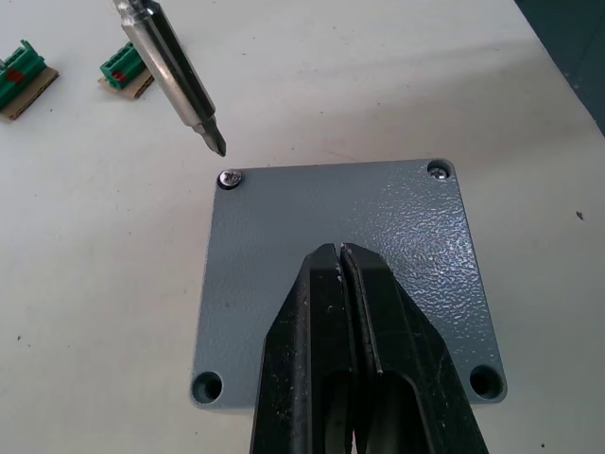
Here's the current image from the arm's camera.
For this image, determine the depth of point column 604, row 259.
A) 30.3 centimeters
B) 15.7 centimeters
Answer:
B
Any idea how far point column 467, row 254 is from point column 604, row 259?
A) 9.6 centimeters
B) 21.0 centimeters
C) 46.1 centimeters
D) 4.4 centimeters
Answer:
A
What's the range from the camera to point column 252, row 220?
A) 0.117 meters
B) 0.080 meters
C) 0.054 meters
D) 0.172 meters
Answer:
A
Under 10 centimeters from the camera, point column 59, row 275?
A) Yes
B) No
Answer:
B
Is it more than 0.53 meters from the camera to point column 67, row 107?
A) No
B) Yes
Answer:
A
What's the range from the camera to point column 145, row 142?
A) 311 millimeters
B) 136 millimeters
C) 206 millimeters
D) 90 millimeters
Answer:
C
